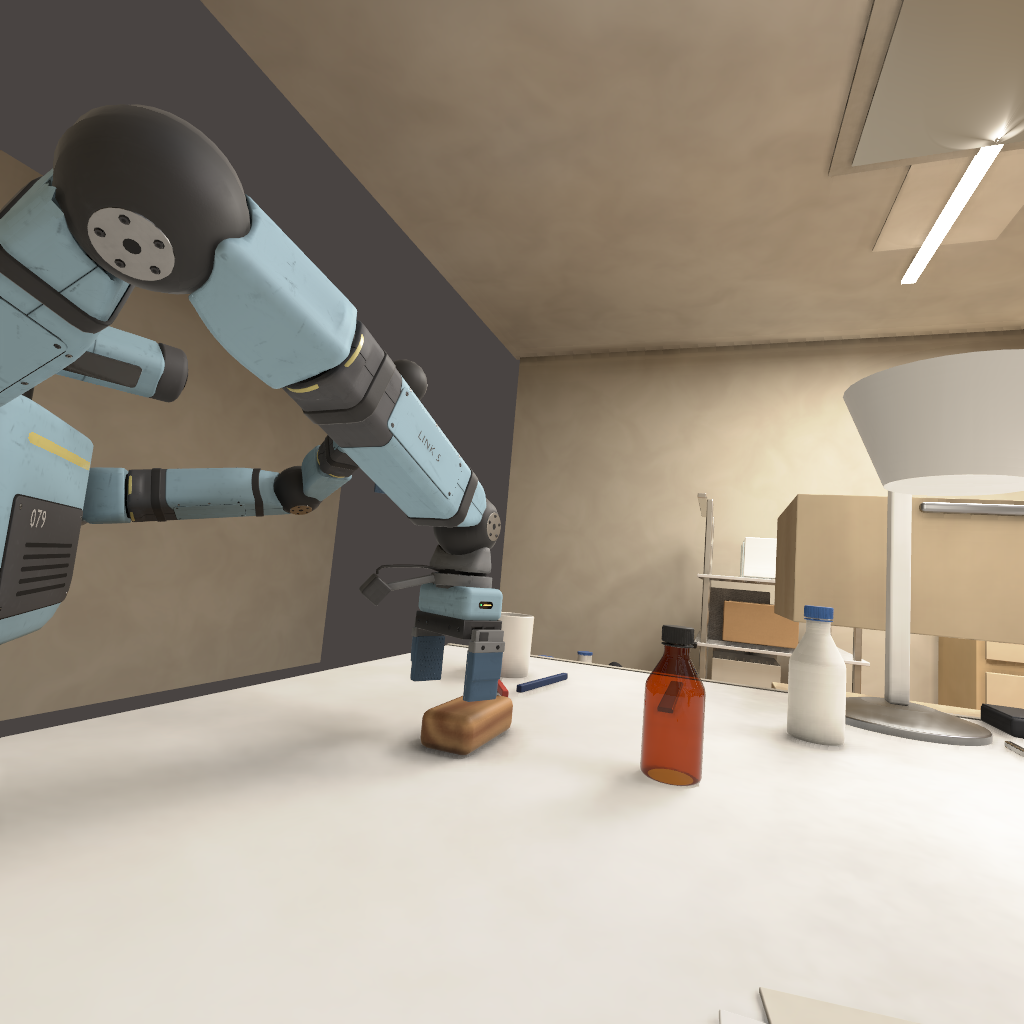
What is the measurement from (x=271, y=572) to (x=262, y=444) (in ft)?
3.60

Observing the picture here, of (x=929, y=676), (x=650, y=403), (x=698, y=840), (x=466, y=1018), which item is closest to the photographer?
(x=466, y=1018)

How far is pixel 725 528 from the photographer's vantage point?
4.29 m

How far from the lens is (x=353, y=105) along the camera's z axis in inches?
94.76

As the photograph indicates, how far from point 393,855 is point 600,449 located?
4.48 m

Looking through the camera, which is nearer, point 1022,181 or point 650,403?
point 1022,181

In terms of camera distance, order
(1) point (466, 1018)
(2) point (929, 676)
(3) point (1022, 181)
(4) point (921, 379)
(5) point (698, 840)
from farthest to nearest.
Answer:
(2) point (929, 676)
(3) point (1022, 181)
(4) point (921, 379)
(5) point (698, 840)
(1) point (466, 1018)

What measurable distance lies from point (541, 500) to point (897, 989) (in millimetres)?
4558

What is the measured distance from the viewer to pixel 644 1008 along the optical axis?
10.08 inches

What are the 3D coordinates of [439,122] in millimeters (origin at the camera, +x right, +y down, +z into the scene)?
(-317, -1704, 2459)

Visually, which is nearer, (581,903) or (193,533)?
(581,903)

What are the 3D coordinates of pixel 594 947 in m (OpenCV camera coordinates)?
(0.043, 0.229, 0.295)

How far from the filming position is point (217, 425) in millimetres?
4272

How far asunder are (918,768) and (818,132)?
2638mm

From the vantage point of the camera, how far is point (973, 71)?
197.3 cm

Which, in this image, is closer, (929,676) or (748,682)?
(748,682)

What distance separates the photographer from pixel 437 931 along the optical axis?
29.7 centimetres

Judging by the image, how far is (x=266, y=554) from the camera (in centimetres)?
479.0

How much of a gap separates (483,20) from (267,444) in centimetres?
358.3

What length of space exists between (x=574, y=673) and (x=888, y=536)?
61.2cm

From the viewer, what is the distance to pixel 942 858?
1.430 feet

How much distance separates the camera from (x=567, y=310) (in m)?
4.10

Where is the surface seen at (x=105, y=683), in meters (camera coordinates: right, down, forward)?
(-2.582, 1.089, 3.570)
